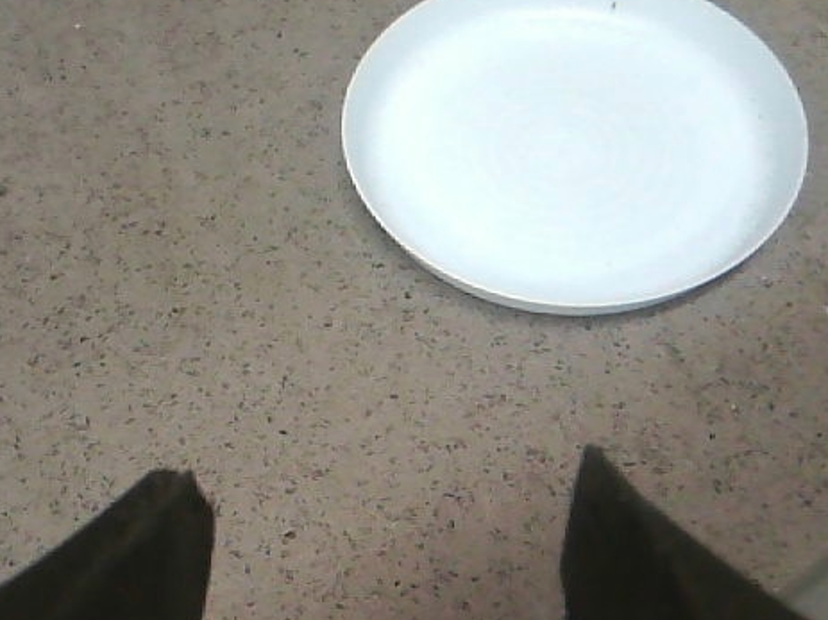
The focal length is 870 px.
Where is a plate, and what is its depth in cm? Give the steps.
Location: (574, 133)
Edges: (342, 141), (807, 141)
Span in pixels = 807 − 342 = 465 px
True span ≈ 18.2 cm
Depth = focal length × true span / span in pixels = 870 × 18.2 / 465 = 34.1 cm
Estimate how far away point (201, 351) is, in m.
0.330
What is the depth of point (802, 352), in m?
0.316
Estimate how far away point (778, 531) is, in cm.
28.3
